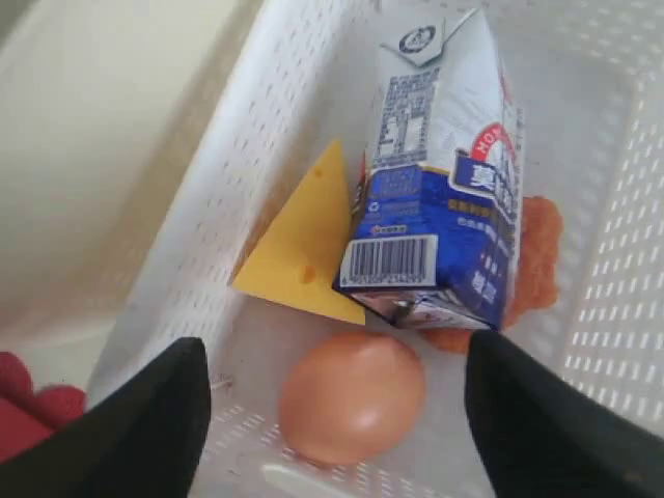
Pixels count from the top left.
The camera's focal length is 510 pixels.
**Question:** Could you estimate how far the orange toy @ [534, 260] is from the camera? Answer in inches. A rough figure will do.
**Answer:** 8 inches.

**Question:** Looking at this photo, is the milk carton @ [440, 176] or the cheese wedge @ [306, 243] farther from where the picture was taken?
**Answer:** The cheese wedge.

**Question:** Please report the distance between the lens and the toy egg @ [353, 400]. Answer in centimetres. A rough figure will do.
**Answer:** 17 centimetres.

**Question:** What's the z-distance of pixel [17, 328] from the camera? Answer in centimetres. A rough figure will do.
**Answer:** 22 centimetres.

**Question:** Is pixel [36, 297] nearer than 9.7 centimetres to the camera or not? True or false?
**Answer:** False.

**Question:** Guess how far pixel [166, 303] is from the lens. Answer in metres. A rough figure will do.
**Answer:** 0.14 metres.

